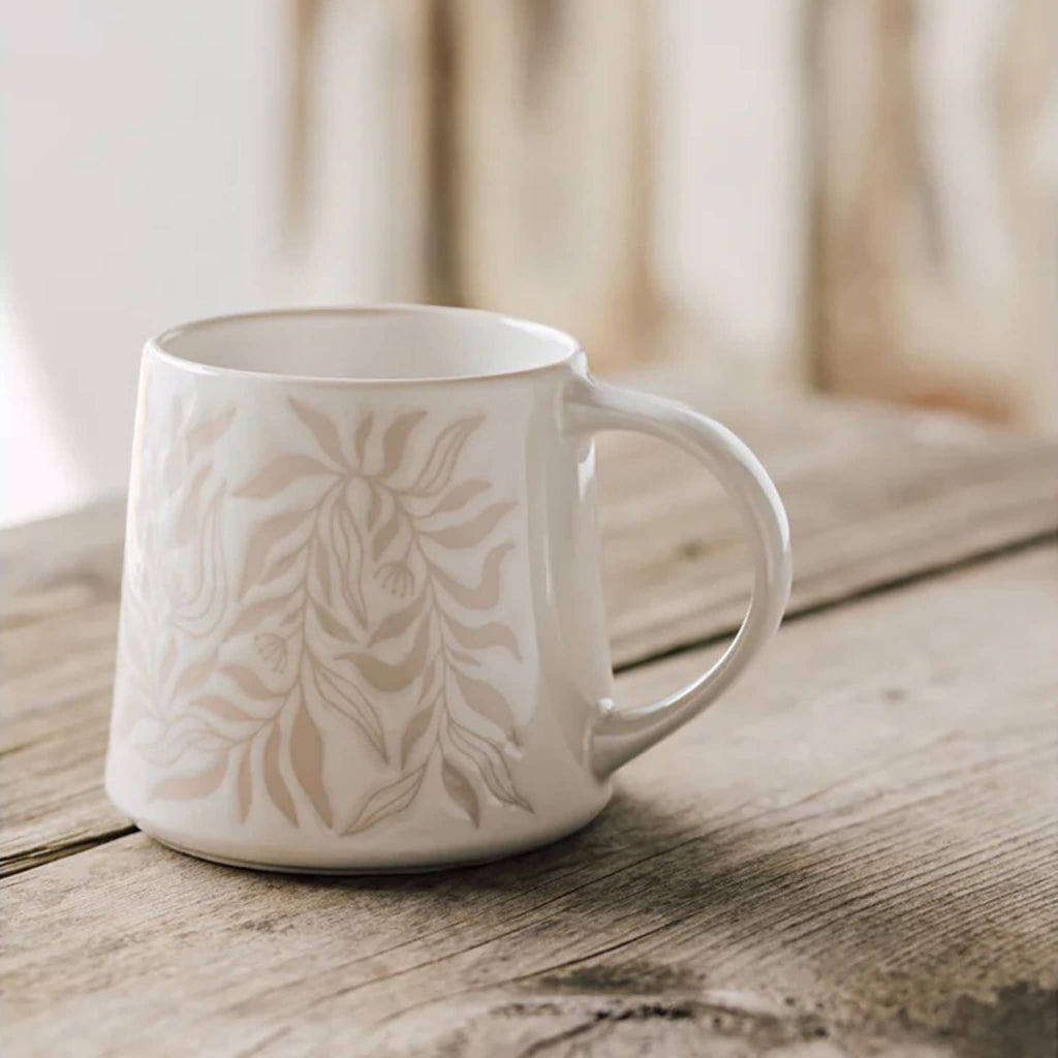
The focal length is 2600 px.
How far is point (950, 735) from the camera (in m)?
0.568
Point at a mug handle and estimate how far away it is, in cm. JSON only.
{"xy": [765, 548], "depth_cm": 48.7}
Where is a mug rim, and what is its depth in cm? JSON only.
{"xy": [363, 311], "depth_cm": 53.8}
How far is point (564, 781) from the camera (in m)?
0.496
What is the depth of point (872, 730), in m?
0.571
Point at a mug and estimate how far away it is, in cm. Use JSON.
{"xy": [386, 591], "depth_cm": 47.1}
